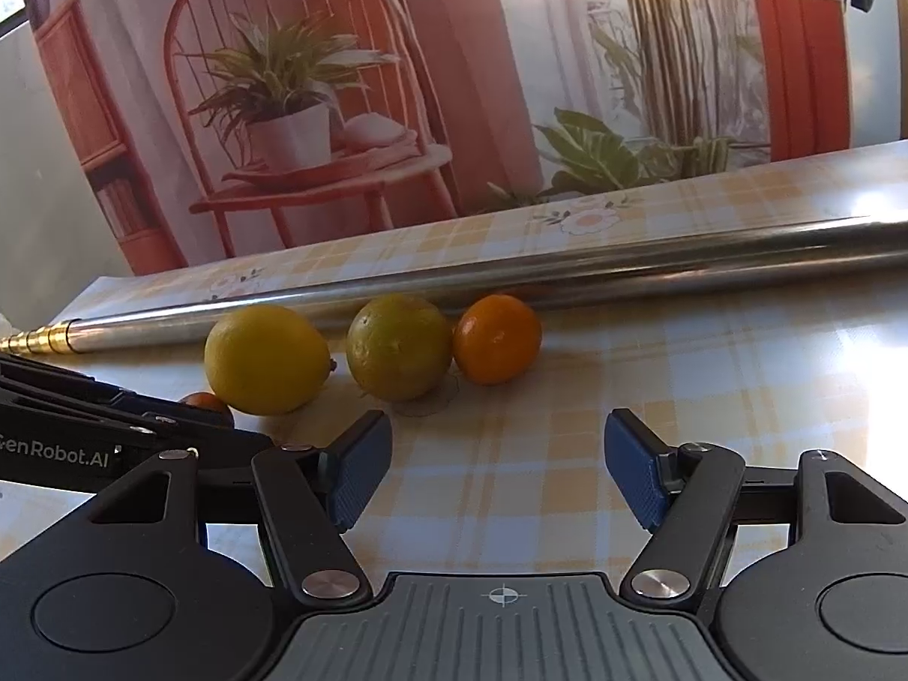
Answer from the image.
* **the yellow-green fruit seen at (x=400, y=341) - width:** 0.046 m
